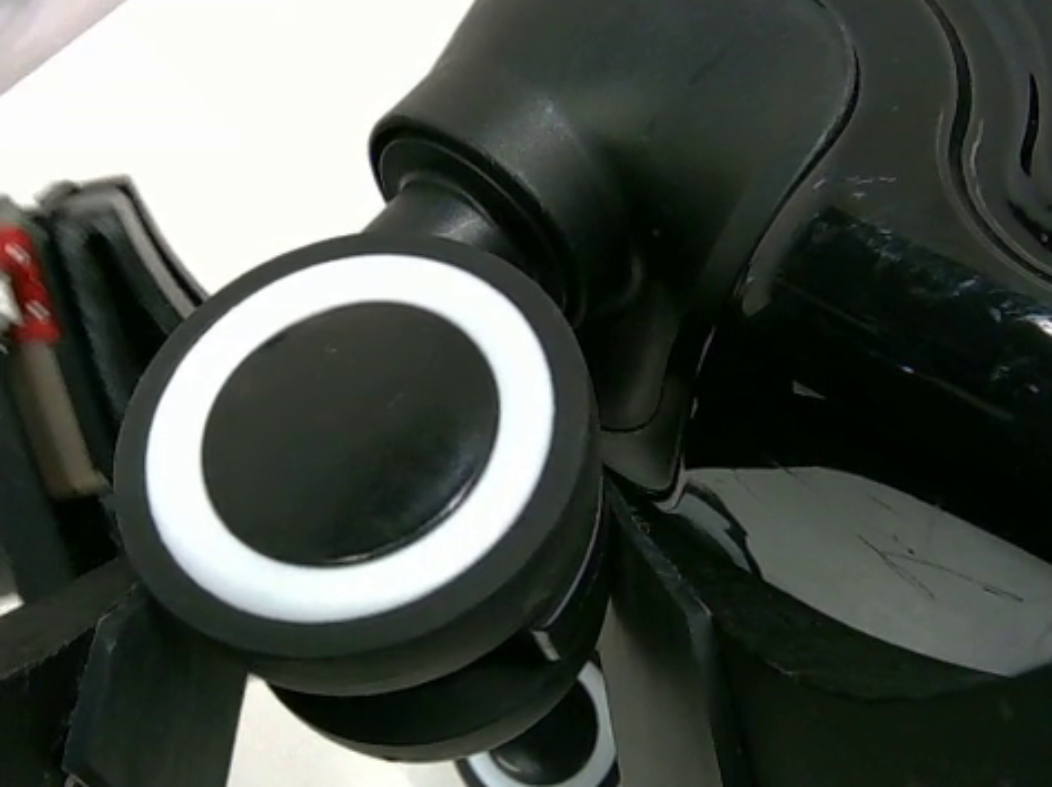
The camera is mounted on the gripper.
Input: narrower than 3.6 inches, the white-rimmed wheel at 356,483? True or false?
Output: true
